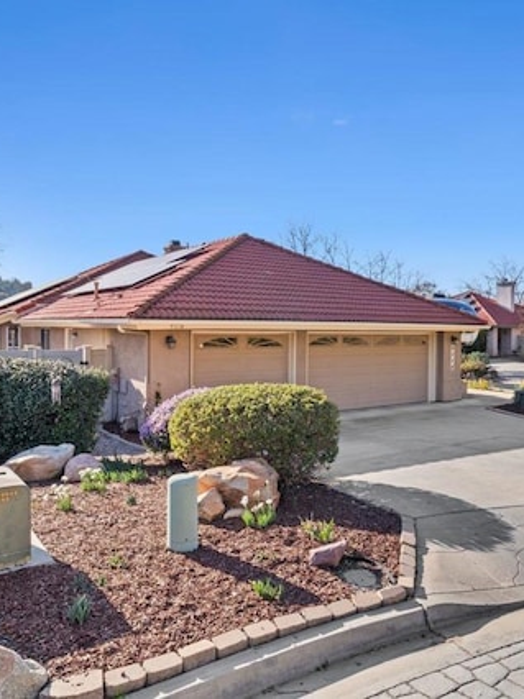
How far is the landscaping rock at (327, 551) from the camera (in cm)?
464.1
